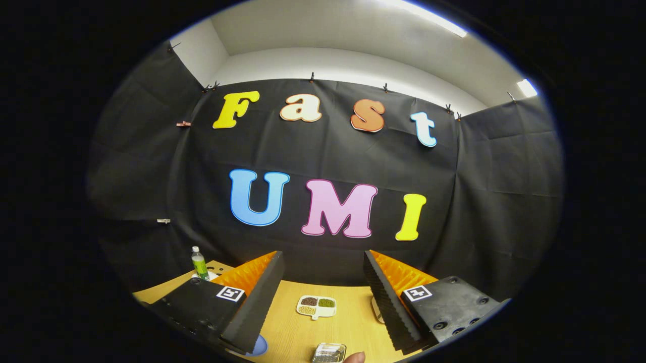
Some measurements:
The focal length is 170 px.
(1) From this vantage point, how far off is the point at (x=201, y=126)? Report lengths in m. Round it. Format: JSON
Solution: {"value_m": 0.75}
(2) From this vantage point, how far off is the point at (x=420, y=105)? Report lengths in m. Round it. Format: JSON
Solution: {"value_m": 0.78}
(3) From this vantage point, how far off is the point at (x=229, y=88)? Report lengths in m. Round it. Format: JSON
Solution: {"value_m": 0.75}
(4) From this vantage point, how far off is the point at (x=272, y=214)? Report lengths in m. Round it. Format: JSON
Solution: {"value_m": 0.77}
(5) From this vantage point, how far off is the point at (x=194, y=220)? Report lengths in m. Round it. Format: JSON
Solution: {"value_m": 0.76}
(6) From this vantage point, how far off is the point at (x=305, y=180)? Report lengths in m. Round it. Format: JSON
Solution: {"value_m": 0.77}
